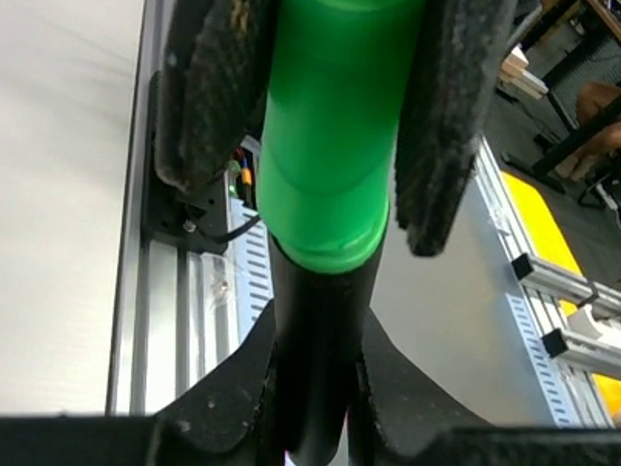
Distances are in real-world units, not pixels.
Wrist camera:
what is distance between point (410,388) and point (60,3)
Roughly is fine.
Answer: About 59 cm apart.
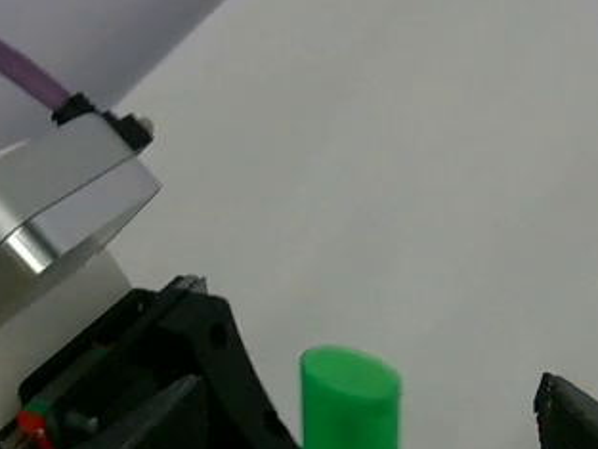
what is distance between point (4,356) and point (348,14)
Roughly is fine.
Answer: About 57 cm apart.
